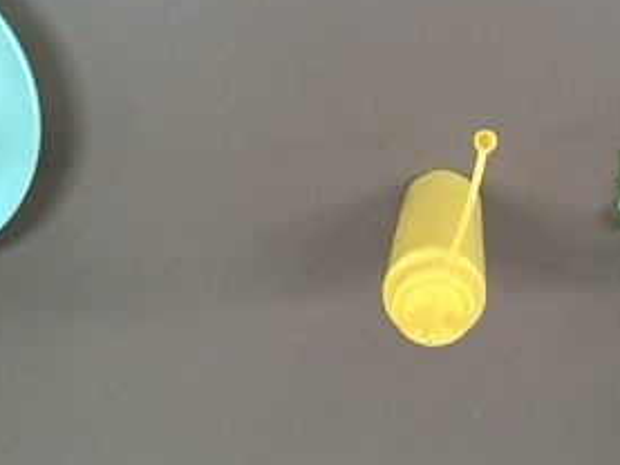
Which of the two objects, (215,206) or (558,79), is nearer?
(558,79)

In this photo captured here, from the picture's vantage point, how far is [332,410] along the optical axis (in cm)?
59.0

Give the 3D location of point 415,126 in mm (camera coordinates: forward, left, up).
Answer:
(516, -64, 64)

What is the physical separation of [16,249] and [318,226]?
0.649ft

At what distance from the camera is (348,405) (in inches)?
23.11

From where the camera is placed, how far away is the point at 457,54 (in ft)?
1.632

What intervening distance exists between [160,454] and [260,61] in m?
0.285

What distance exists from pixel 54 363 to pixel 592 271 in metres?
0.361

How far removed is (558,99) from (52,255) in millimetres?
336

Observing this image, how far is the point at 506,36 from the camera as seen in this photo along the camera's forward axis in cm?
48.9

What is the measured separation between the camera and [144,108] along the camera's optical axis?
53.9 centimetres

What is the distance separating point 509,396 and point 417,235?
7.68 inches

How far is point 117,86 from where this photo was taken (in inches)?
21.16

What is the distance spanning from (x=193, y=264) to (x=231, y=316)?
0.137ft

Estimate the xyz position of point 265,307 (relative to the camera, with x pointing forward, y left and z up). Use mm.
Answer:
(572, 27, -48)

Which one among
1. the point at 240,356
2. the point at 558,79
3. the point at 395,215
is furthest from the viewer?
the point at 240,356

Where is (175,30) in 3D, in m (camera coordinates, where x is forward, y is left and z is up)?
(0.520, 0.078, 0.120)

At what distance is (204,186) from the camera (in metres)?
0.550

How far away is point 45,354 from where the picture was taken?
1.998 ft

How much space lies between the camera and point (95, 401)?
0.616 metres

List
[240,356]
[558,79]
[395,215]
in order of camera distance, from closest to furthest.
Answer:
[558,79] < [395,215] < [240,356]

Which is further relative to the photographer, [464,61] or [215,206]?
[215,206]

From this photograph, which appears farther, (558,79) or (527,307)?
(527,307)
